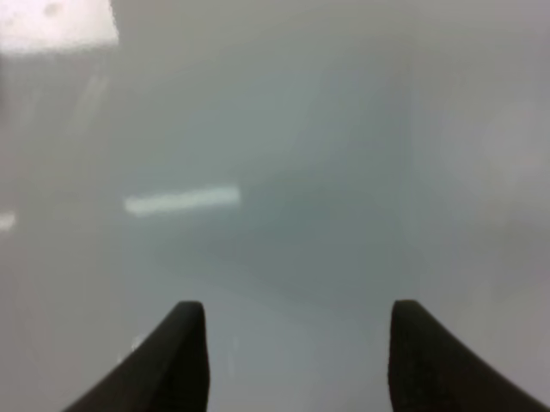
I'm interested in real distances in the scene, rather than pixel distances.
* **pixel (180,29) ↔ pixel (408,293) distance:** 57.2cm
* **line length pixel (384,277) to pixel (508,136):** 30.9cm
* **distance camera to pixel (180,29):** 81.3cm
